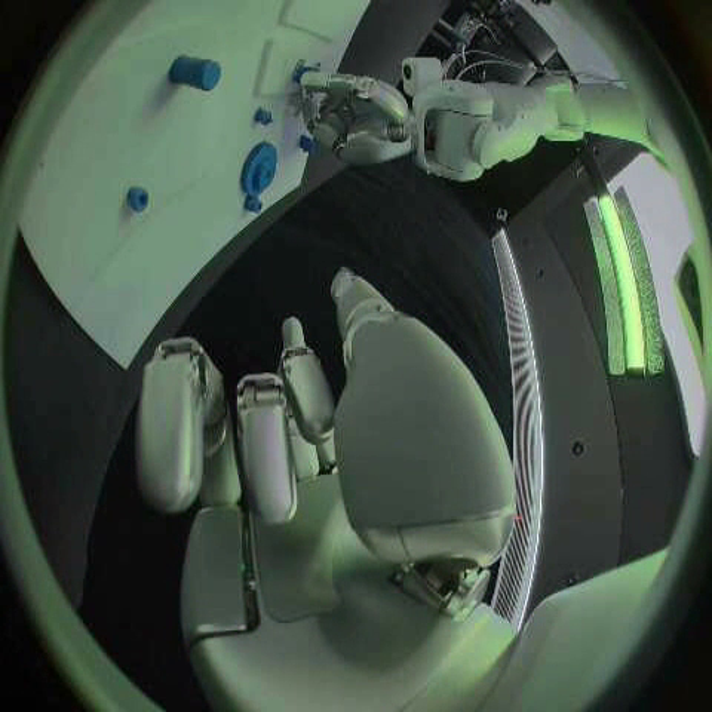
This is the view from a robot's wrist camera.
Operator: For my depth test, please say which of the point at [427, 217] and the point at [422, 288] is the farther object. Reply in plain English.
Robot: The farther one is the point at [427, 217].
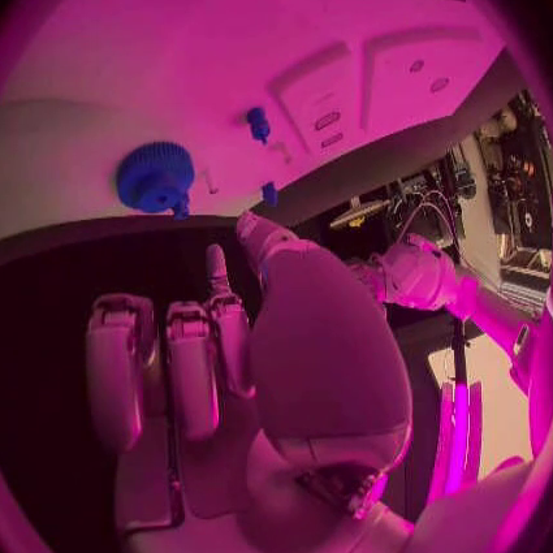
Operator: For my depth test, please say which of the round blue toothed gear at [154, 176] and the point at [303, 164] is the farther object. Reply in plain English.
Robot: The farther one is the point at [303, 164].
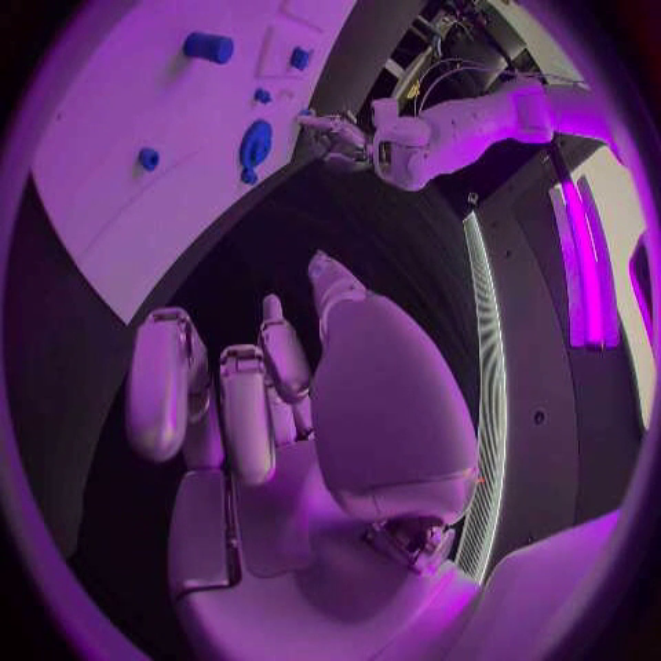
Operator: For my depth test, please say which of the point at [449, 269] and the point at [252, 197] is the farther object. Reply in plain English.
Robot: The farther one is the point at [449, 269].
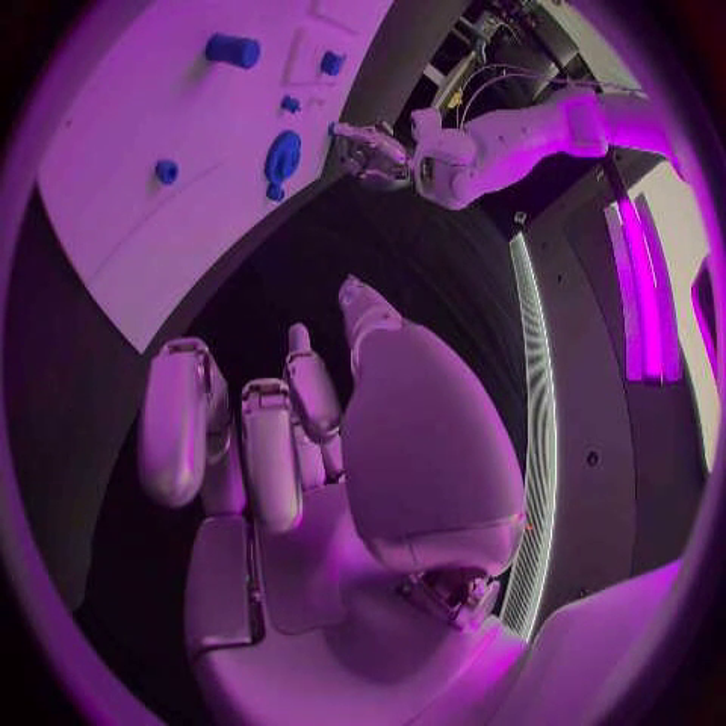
Operator: For my depth test, please say which of the point at [238, 171] and the disc at [283, 156] is the farther object. Reply in plain English.
Robot: The farther one is the disc at [283, 156].
